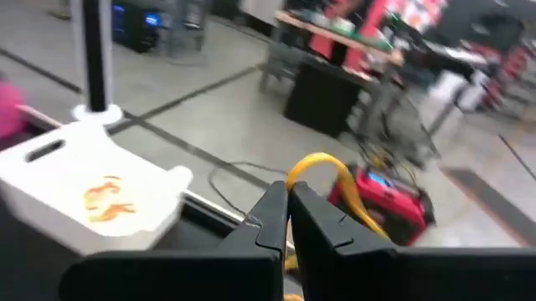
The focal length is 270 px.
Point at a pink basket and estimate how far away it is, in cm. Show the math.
Location: (13, 119)
Edges: (11, 85), (11, 135)
Span in pixels = 135 − 85 = 50 px
True span ≈ 8.1 cm
Depth = focal length × true span / span in pixels = 270 × 8.1 / 50 = 43.7 cm
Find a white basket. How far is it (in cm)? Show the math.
Location: (47, 183)
Edges: (60, 242), (111, 139)
Span in pixels = √((111 − 60)² + (242 − 139)²) = 115 px
True span ≈ 15.3 cm
Depth = focal length × true span / span in pixels = 270 × 15.3 / 115 = 35.9 cm
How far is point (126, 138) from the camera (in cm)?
178.3
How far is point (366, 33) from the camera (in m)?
2.201
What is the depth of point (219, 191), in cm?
163.6
